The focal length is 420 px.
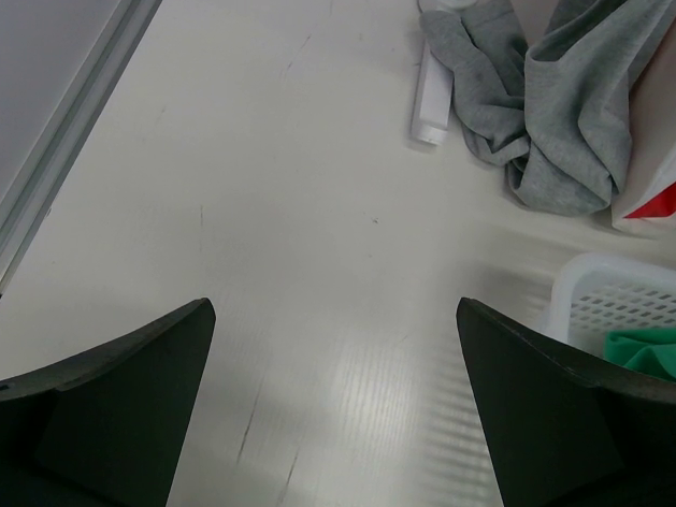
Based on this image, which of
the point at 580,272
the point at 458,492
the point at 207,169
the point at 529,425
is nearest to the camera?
the point at 529,425

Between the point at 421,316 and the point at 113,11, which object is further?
the point at 113,11

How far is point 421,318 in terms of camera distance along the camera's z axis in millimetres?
357

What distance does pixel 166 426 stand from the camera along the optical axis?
11.0 centimetres

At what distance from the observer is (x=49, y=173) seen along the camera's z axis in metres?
0.35

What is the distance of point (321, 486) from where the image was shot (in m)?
0.31

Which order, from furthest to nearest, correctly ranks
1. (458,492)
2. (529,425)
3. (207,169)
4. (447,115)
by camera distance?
(447,115) > (207,169) > (458,492) > (529,425)

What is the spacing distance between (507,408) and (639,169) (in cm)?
34.7

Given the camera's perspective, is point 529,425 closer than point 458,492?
Yes

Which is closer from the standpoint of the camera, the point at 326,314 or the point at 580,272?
the point at 580,272

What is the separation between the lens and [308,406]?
0.32m

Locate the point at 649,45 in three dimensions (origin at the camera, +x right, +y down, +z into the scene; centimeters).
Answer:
(25.7, -17.1, 34.6)

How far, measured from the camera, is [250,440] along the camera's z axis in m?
0.31

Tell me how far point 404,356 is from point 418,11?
36.0 cm

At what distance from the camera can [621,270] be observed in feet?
0.94

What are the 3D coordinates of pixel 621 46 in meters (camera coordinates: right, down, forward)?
(0.193, -0.141, 0.285)

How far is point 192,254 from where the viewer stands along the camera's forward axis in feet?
1.13

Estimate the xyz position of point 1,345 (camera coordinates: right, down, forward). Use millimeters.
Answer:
(-248, 68, 306)

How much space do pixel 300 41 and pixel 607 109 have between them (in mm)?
283

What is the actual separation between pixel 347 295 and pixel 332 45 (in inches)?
9.96

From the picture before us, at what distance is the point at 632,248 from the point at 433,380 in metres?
0.24

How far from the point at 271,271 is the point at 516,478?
0.27 m

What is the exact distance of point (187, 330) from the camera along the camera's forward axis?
12.6 centimetres
